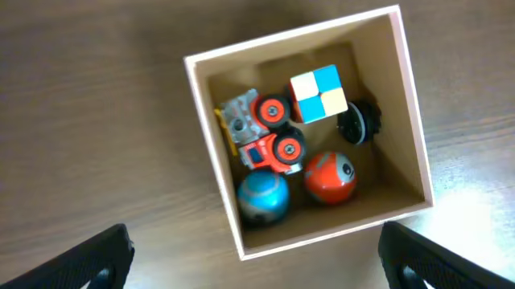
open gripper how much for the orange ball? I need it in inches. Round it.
2 in.
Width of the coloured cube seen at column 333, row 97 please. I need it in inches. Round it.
1 in.
